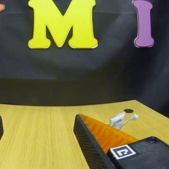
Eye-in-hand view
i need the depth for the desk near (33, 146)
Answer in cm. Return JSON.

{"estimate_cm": 36.6}

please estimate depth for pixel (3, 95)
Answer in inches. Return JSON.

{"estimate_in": 21.6}

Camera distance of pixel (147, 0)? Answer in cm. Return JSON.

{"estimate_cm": 54.3}

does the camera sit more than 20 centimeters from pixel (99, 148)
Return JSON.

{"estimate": false}

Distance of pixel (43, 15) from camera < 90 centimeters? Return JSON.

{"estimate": true}

